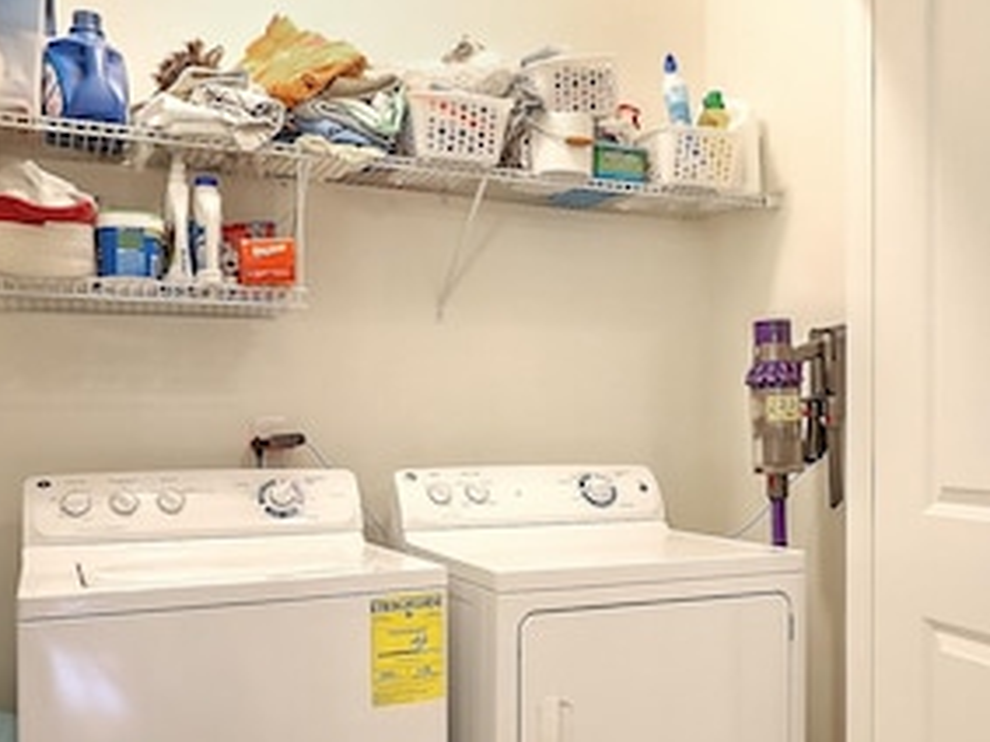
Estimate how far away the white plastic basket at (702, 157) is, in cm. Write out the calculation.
Opposite edges: (648, 158), (759, 160)
Physical span ≈ 27.8 cm
Span in the image = √((759 − 648)² + (160 − 158)²) = 111 px
Focal length ≈ 910 px
Distance from the camera = focal length × physical span / span in the image = 910 × 27.8 / 111 = 227.9 cm
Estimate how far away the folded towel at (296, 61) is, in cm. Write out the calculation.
Opposite edges: (270, 18), (360, 76)
Physical span ≈ 22.5 cm
Span in the image = √((360 − 270)² + (76 − 18)²) = 107 px
Distance from the camera = focal length × physical span / span in the image = 910 × 22.5 / 107 = 191.4 cm
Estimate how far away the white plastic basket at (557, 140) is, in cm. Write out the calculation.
Opposite edges: (520, 146), (593, 145)
Physical span ≈ 17.0 cm
Span in the image = √((593 − 520)² + (146 − 145)²) = 73 px
Distance from the camera = focal length × physical span / span in the image = 910 × 17.0 / 73 = 211.9 cm
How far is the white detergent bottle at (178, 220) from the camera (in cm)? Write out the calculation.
Opposite edges: (177, 157), (179, 284)
Physical span ≈ 25.6 cm
Span in the image = √((179 − 177)² + (284 − 157)²) = 127 px
Distance from the camera = focal length × physical span / span in the image = 910 × 25.6 / 127 = 183.4 cm
